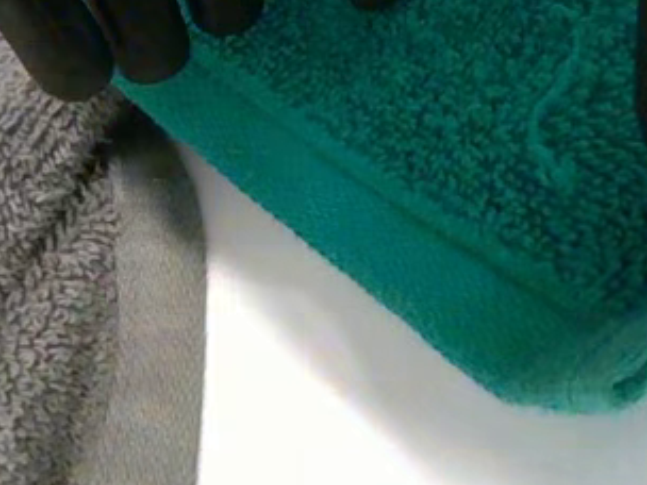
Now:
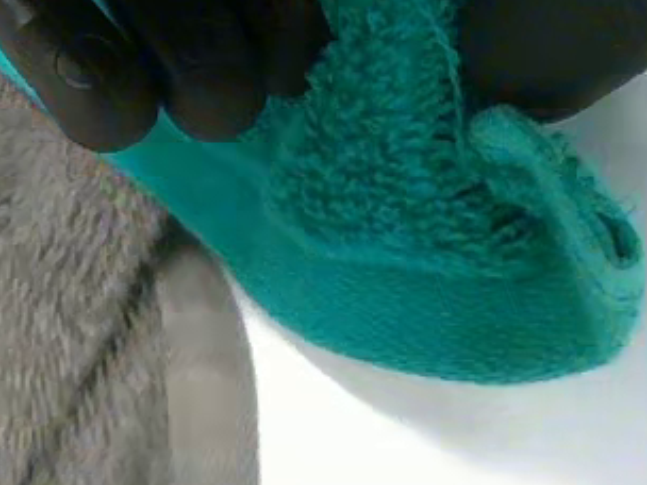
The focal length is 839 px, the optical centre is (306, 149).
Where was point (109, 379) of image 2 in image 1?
[58, 248]
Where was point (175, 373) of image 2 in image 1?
[124, 247]
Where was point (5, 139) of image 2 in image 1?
out of view
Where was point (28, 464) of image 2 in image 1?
out of view
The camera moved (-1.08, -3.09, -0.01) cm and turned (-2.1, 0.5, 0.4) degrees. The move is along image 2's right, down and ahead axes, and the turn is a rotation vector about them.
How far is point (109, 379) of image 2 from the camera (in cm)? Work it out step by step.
Same point in image 1: (58, 248)
Lens distortion: small
Corrected for the turn = (58, 248) rotated by (2.1, -0.5, -0.4) degrees = (52, 219)
Disparity in y = 219 - 379 = -160 px
Pixels from centre = 219 - 149 = 70 px
Depth = (focal length * move down - pixels from centre * move ahead) / disparity = (839 * (-3.09) - 70 * (-0.01)) / (-160) = (-2592.51 - (-0.7)) / (-160) = -2591.81 / (-160) = 16.2 cm
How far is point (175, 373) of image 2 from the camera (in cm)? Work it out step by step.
Same point in image 1: (124, 247)
Lens distortion: small
Corrected for the turn = (124, 247) rotated by (2.1, -0.5, -0.4) degrees = (118, 217)
Disparity in y = 217 - 373 = -156 px
Pixels from centre = 217 - 149 = 68 px
Depth = (focal length * move down - pixels from centre * move ahead) / disparity = (839 * (-3.09) - 68 * (-0.01)) / (-156) = (-2592.51 - (-0.68)) / (-156) = -2591.83 / (-156) = 16.6 cm
